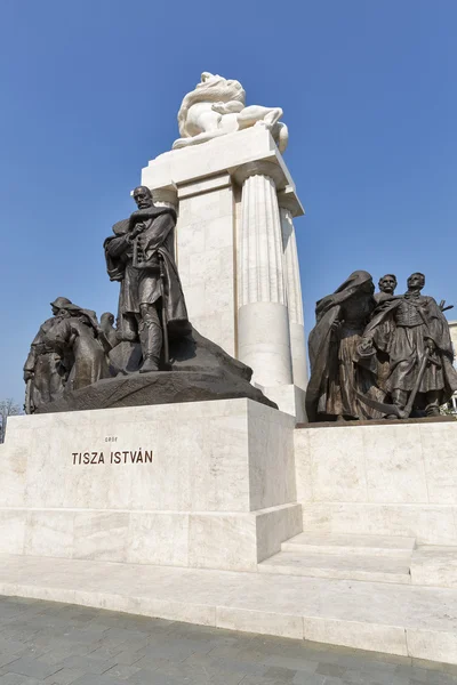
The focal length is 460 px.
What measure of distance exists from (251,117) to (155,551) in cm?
1260

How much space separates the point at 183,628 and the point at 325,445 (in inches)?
180

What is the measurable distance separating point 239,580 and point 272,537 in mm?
1103

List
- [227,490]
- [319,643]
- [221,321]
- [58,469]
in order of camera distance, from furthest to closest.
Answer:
[221,321] → [58,469] → [227,490] → [319,643]

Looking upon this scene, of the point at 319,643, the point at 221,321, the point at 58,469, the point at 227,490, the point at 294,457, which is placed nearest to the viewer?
the point at 319,643

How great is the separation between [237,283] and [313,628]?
32.2ft

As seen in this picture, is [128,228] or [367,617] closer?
[367,617]

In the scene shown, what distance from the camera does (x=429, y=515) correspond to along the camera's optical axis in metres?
6.59

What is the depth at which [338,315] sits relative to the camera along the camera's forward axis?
9250 mm

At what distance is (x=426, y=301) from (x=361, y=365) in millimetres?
1858

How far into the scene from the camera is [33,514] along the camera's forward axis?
6367 mm

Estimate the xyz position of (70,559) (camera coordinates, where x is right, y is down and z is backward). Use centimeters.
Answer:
(-203, 280, -590)

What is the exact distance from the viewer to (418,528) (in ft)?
21.7

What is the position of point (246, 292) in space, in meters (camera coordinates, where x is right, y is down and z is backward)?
(0.46, -1.29, -11.92)

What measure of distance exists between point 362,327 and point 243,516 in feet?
18.2

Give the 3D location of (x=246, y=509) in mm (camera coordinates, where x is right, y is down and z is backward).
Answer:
(213, 2010, -5512)

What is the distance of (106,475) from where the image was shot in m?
6.37

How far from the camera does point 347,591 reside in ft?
13.9

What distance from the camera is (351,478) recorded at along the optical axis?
295 inches

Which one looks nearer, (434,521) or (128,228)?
(434,521)

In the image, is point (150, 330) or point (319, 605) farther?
point (150, 330)

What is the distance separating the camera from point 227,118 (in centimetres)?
1445

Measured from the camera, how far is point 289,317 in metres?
13.6
